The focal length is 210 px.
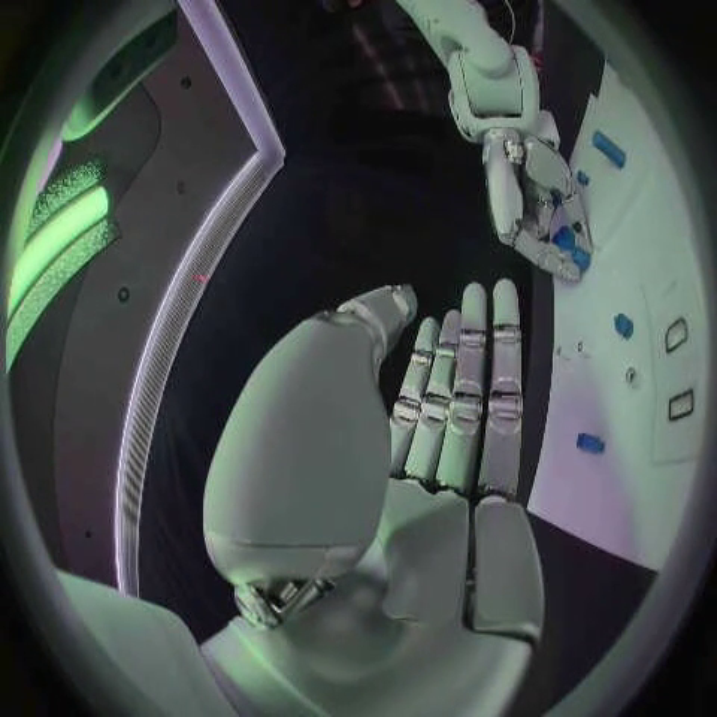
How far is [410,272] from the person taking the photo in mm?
749

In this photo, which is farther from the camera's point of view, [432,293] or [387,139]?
[387,139]

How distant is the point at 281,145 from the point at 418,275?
4.966ft

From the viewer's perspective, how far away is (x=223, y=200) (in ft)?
3.574

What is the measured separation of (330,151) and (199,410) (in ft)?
5.221

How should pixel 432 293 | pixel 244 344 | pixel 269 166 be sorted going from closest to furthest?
pixel 432 293
pixel 244 344
pixel 269 166

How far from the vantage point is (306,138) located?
121.4 cm

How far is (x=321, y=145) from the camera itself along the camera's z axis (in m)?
1.219

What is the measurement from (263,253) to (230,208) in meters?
0.562

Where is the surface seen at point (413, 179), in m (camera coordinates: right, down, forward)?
(0.264, -0.726, 0.866)

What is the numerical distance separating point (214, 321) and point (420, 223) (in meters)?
1.207

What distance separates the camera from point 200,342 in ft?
3.325

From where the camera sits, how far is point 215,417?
85.6 cm

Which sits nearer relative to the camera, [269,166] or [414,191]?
[414,191]

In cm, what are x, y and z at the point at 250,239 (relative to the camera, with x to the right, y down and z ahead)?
(-73.2, -61.5, 112.5)

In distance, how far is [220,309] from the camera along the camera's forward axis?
1030 millimetres

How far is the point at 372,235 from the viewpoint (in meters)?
0.848

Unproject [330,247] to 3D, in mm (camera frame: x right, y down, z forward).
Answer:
(-146, -416, 899)

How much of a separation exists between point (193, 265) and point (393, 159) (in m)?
1.397

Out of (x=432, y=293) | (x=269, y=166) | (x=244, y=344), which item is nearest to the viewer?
(x=432, y=293)

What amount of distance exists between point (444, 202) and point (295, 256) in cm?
75.9

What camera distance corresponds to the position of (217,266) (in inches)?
46.05

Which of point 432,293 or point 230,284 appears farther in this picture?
point 230,284
